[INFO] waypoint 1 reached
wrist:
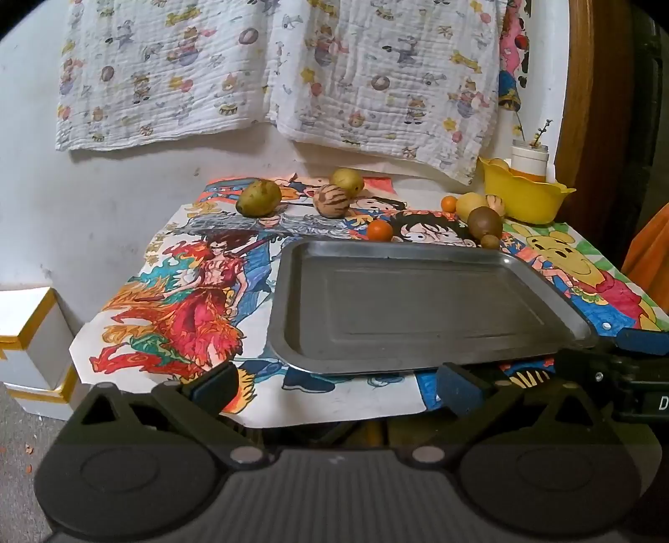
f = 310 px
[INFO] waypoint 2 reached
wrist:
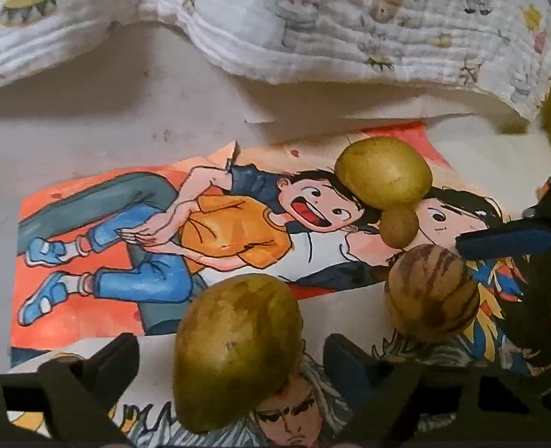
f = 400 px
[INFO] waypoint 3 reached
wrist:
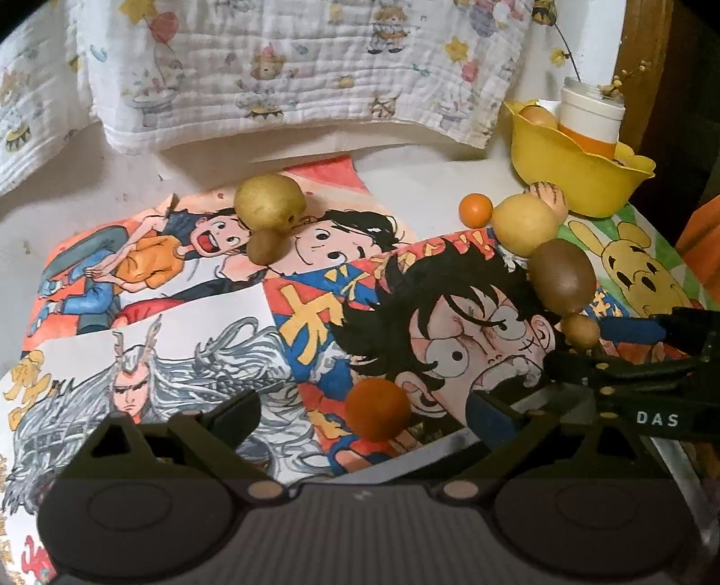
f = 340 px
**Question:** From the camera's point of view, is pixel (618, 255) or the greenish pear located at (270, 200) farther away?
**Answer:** Pixel (618, 255)

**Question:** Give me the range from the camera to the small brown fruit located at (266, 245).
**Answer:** 9.8 inches

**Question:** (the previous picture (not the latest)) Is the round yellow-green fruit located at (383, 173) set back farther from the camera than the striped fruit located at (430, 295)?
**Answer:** Yes

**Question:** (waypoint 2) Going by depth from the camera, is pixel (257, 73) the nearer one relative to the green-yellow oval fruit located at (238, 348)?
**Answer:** No

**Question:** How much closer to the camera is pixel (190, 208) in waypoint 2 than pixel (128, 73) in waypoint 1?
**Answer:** 4.9 inches

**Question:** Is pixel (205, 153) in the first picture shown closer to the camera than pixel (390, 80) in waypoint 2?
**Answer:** No

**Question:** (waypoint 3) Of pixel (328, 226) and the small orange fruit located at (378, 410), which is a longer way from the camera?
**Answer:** Pixel (328, 226)

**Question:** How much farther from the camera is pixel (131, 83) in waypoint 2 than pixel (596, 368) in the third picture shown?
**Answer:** 4.3 inches

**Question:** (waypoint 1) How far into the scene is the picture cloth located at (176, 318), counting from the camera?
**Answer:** 9.6 inches

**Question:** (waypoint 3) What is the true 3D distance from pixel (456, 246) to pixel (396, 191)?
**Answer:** 4.3 inches

